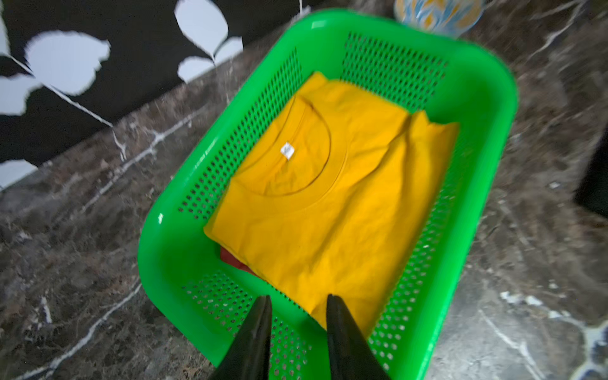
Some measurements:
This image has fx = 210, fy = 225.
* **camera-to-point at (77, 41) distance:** 0.297 meters.
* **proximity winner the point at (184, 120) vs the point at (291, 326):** The point at (291, 326).
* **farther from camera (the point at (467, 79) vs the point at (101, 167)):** The point at (101, 167).
